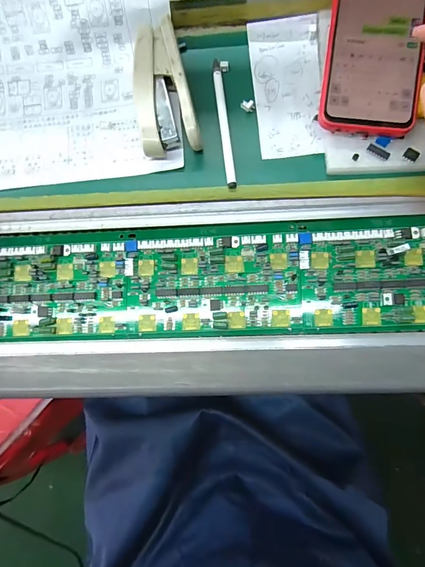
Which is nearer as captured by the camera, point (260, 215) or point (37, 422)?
point (260, 215)

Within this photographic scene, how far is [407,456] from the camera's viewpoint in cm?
100.3

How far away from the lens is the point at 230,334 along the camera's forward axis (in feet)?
0.992

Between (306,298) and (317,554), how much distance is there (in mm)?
264

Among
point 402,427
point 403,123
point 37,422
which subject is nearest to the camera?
point 403,123

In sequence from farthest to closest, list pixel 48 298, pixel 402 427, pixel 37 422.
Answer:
pixel 402 427 > pixel 37 422 > pixel 48 298

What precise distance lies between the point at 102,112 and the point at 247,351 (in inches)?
10.21

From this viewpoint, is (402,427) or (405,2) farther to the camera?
(402,427)

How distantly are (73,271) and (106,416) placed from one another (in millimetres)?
210

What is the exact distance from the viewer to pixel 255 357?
11.50 inches

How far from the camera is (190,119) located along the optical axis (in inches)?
11.43

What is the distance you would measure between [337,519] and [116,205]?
16.15 inches

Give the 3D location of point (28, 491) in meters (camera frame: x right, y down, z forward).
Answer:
(-0.530, 0.600, 0.999)

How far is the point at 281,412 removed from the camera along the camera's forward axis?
0.436m

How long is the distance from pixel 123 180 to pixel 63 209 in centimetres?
6.1

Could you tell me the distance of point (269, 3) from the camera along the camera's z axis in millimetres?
322

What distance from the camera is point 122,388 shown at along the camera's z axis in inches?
11.65

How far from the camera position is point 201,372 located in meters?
0.291

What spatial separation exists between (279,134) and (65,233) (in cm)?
22.0

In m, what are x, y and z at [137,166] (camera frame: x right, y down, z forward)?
(-0.069, -0.108, 0.317)

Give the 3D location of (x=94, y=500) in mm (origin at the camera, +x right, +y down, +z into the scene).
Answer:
(-146, 267, 427)

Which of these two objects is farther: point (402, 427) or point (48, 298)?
point (402, 427)

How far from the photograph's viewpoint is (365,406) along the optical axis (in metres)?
1.061
